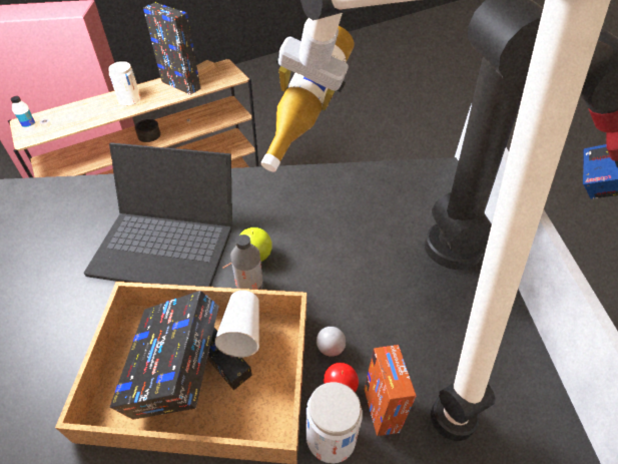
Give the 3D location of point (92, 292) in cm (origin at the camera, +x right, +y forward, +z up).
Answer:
(-49.4, 98.1, -13.8)

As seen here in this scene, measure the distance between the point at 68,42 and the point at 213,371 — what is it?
1551 mm

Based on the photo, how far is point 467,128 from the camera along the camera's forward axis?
836mm

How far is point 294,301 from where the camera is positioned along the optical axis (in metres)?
0.910

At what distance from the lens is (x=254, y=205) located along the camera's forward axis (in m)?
1.178

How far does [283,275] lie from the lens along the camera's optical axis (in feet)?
3.357

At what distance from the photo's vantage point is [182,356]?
2.377 feet

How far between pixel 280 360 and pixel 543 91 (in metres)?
0.654

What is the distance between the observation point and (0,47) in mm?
1709

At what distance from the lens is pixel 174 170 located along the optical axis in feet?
3.479

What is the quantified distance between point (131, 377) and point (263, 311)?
296mm

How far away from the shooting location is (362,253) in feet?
3.517

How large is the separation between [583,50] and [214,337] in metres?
0.724

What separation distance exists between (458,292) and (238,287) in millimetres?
477

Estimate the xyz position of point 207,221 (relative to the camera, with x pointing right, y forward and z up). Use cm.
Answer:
(-25.7, 111.1, 2.4)

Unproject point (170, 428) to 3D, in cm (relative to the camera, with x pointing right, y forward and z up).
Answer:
(-24.9, 78.0, -35.2)

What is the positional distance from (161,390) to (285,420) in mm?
234

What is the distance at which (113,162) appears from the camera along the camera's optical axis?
1.074m
